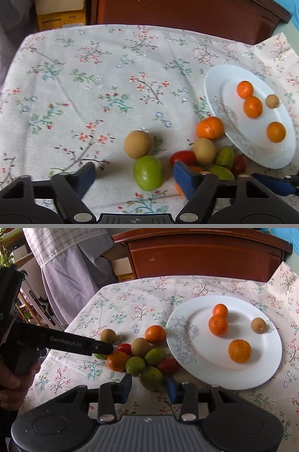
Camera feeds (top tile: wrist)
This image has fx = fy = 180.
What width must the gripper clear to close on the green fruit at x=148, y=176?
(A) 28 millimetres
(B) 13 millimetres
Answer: A
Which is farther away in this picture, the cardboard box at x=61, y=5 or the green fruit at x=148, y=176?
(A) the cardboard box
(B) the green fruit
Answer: A
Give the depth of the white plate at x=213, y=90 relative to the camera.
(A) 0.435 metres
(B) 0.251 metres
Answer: B
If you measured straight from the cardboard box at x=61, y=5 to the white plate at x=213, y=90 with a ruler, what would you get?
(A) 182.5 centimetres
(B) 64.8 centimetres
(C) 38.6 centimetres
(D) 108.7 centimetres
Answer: C
